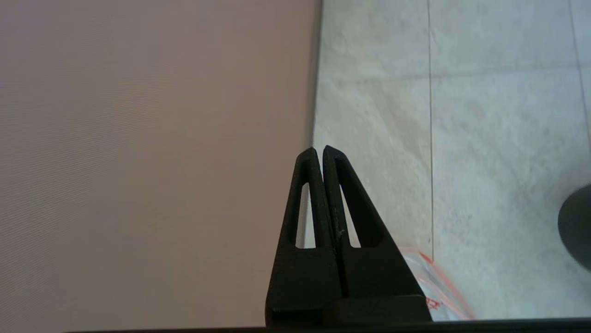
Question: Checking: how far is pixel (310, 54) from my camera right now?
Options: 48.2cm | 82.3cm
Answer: 82.3cm

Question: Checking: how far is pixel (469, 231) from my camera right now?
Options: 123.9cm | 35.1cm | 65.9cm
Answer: 65.9cm

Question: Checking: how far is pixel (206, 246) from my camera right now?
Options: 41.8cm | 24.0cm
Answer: 41.8cm

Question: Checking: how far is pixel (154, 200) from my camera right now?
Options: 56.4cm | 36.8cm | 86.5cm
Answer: 36.8cm

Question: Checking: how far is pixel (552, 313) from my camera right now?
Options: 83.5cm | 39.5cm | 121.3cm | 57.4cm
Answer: 57.4cm

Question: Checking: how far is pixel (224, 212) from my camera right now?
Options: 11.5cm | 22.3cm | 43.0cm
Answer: 43.0cm

